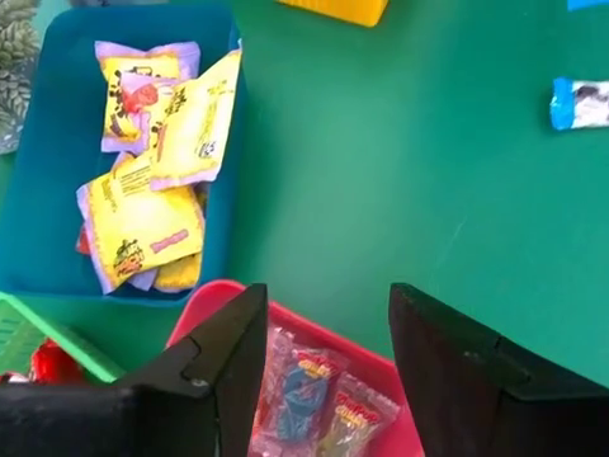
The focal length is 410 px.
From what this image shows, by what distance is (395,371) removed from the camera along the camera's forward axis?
0.189 metres

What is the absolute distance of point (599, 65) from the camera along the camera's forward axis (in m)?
0.285

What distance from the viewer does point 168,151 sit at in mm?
242

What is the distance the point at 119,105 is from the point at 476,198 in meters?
0.248

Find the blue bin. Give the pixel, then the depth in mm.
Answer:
(38, 191), 248 mm

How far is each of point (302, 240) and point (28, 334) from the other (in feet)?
0.610

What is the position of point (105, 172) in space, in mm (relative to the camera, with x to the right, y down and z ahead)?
(-147, -42, 294)

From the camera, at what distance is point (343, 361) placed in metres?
0.233

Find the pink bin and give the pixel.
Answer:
(216, 302)

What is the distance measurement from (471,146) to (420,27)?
0.099 metres

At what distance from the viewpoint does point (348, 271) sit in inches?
10.50

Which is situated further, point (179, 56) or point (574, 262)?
point (179, 56)

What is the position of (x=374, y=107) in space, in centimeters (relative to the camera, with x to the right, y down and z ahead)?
(4.9, -8.5, 29.3)

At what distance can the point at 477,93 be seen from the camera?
288 millimetres

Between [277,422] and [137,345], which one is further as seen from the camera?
[137,345]

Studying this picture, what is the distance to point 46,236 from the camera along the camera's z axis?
0.826ft

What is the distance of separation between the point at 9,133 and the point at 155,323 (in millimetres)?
167

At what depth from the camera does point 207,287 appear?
0.201m
